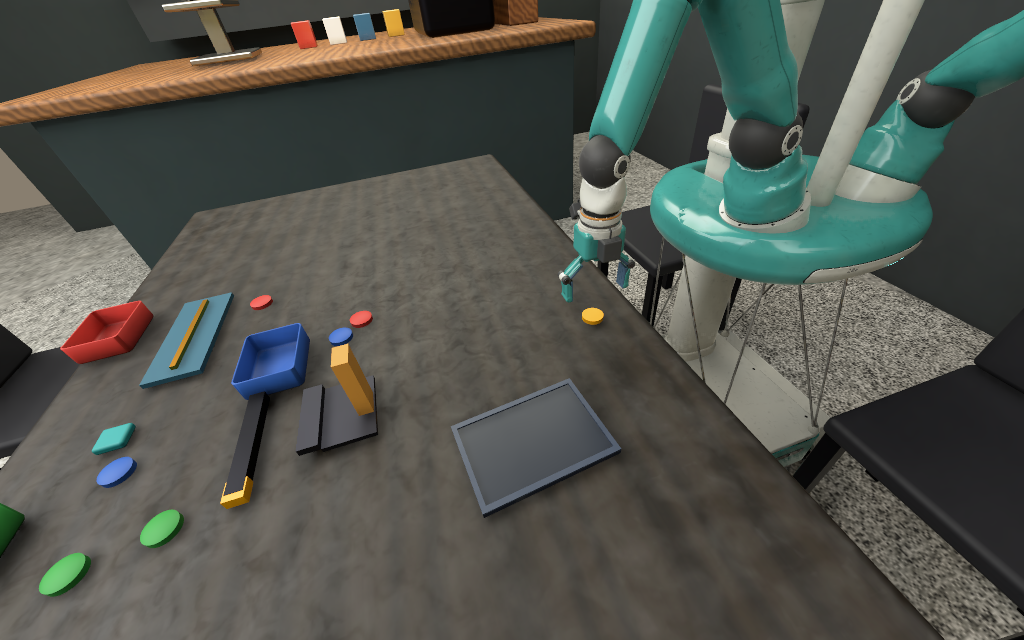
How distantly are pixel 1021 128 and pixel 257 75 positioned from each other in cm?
298.2

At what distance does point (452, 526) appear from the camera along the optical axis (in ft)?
1.573

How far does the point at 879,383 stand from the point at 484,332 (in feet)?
5.358

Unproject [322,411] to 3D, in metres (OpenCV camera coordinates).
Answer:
(-0.298, 0.144, 0.613)

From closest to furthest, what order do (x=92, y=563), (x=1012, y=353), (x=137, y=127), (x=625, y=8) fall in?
(x=92, y=563) → (x=1012, y=353) → (x=137, y=127) → (x=625, y=8)

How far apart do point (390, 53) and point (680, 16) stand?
1806 millimetres

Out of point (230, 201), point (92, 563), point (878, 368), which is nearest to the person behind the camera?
point (92, 563)

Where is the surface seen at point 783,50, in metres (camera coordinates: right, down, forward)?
(0.386, -0.383, 0.555)

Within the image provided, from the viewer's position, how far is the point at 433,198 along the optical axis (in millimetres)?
1258

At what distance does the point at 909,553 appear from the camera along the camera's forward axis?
3.478ft

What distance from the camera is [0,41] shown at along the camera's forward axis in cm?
260.5

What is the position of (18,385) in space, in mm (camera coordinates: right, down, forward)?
(-1508, 200, 1192)

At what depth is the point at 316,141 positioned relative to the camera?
6.551ft

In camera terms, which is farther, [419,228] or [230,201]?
[230,201]

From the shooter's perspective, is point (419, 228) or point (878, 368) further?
point (878, 368)

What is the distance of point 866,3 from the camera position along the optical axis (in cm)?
169.9

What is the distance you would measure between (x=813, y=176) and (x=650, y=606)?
854 millimetres

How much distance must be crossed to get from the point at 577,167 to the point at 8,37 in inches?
160.06

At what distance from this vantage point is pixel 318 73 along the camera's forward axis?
1796mm

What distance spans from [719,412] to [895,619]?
254 millimetres

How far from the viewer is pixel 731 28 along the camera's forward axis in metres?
0.524

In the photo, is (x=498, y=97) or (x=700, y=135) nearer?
(x=700, y=135)

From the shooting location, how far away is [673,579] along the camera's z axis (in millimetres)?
417
